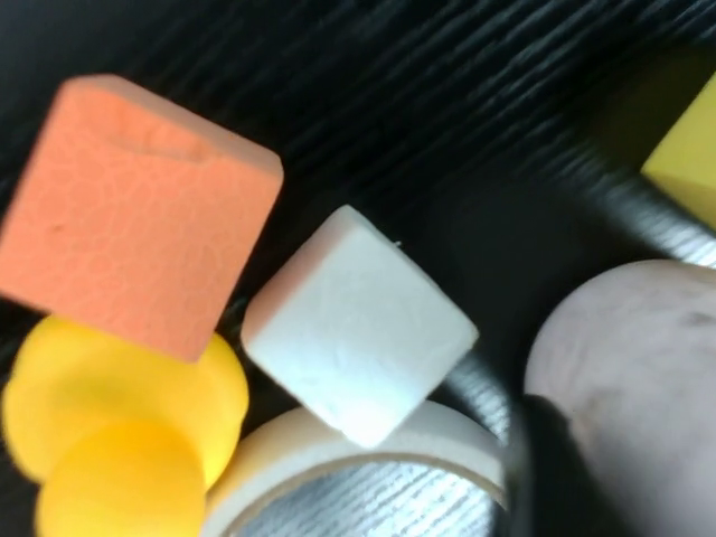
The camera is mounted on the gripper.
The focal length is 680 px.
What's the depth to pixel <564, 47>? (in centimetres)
It's roughly 16.3 cm from the lens.
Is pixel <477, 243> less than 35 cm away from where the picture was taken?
yes
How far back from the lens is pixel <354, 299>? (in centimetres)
I'd say 14.1 cm.
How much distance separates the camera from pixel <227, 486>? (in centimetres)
Maybe 15.7 cm.
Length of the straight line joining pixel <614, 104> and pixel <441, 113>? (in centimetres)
That's roughly 4.3 cm.
